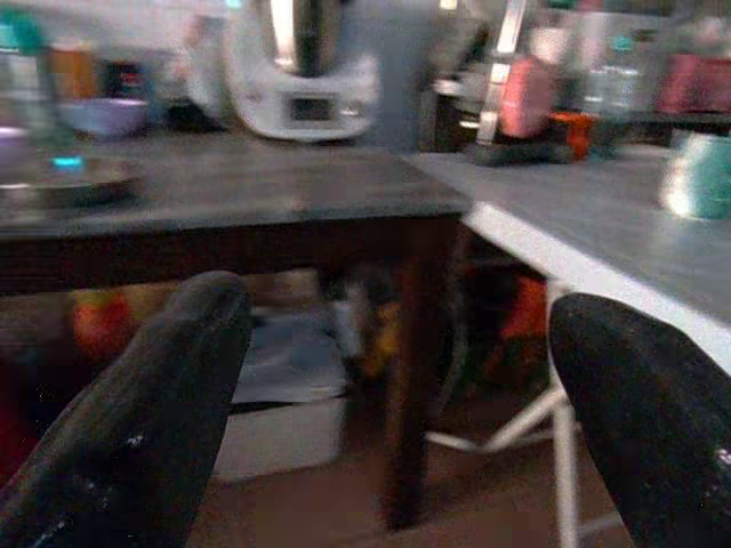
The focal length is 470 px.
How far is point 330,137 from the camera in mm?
885

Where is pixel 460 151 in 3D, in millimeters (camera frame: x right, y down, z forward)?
(195, -263, 1011)

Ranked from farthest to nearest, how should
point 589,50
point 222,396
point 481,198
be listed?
point 589,50 → point 481,198 → point 222,396

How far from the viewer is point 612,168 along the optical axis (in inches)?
32.82

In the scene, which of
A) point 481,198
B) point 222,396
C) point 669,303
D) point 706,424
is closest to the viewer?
point 706,424

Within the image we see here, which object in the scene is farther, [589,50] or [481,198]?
[589,50]

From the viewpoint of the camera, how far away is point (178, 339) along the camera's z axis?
0.232 ft

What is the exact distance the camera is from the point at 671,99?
1.05 metres

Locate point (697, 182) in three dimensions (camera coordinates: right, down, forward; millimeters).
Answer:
(380, -105, 541)

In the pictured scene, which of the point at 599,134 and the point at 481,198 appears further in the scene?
the point at 599,134

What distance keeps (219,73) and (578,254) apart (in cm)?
89.7

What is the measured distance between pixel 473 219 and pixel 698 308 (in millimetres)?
306

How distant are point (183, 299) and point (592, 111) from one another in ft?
3.33

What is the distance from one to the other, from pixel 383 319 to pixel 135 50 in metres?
0.80

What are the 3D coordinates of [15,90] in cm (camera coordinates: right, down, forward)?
(-56.2, -28.7, 73.2)

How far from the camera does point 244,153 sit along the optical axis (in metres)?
0.82

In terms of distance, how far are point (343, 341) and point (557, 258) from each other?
2.338 feet

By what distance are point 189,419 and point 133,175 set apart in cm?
59.0

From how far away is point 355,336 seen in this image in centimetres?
111.9

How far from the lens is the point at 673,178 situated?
56.7 centimetres

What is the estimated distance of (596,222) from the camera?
539 millimetres

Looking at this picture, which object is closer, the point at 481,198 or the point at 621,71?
the point at 481,198

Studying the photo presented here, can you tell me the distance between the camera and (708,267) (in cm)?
42.6
